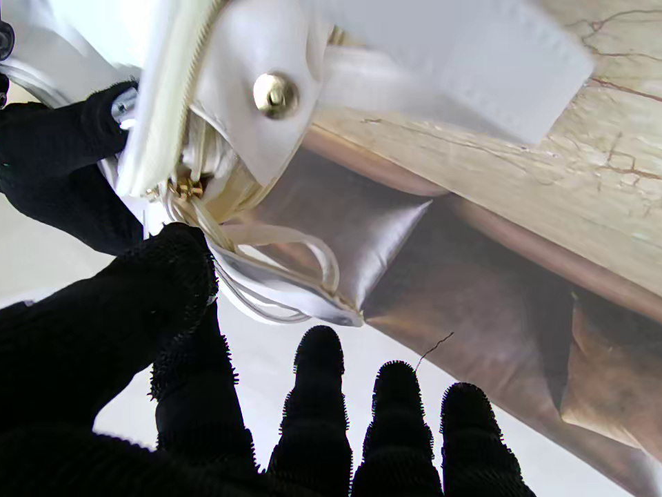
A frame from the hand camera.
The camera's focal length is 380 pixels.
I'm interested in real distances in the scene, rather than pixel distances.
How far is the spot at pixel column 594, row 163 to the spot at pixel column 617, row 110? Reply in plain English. Looks like 69 mm.
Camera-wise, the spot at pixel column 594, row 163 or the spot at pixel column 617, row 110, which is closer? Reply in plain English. That's the spot at pixel column 617, row 110.
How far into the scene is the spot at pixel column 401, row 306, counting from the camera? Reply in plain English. It's 530 mm away.
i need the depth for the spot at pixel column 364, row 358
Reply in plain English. Depth: 525 mm.
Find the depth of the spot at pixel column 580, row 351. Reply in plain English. 474 mm or so.
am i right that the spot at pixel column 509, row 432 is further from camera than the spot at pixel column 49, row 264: no
